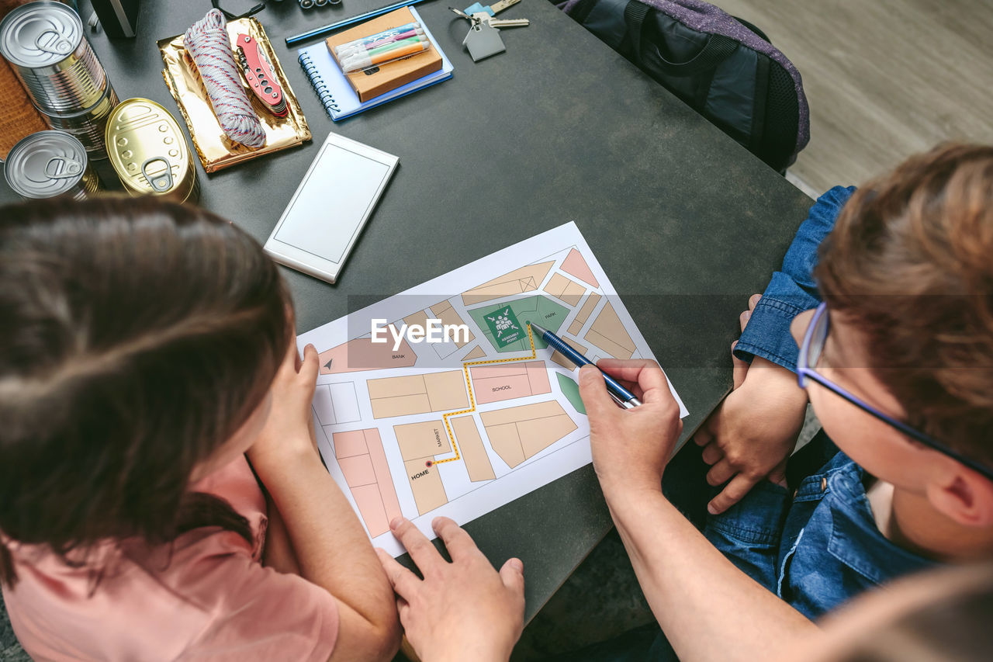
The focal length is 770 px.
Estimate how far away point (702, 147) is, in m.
0.857
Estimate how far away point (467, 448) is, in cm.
71.7
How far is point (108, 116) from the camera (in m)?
0.739
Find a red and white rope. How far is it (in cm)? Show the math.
Pixel: (223, 78)
Opposite edges: (199, 20), (249, 146)
Apparent size = √((249 - 199)² + (146 - 20)²) = 136 px
True size ≈ 13.7 cm
Depth = focal length × true size / apparent size = 770 × 13.7 / 136 = 77.6 cm
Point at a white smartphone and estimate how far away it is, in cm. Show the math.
Pixel: (330, 207)
Opposite edges: (293, 266), (368, 147)
Apparent size = √((368 - 293)² + (266 - 147)²) = 141 px
True size ≈ 14.3 cm
Depth = focal length × true size / apparent size = 770 × 14.3 / 141 = 78.1 cm
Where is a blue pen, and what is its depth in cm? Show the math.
Pixel: (583, 361)
Opposite edges: (531, 322), (638, 406)
Apparent size = √((638 - 531)² + (406 - 322)²) = 136 px
True size ≈ 13.1 cm
Depth = focal length × true size / apparent size = 770 × 13.1 / 136 = 74.2 cm
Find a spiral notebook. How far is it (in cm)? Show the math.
Pixel: (340, 87)
Opposite edges: (311, 82), (452, 69)
Apparent size = √((452 - 311)² + (82 - 69)²) = 142 px
True size ≈ 15.3 cm
Depth = focal length × true size / apparent size = 770 × 15.3 / 142 = 83.0 cm
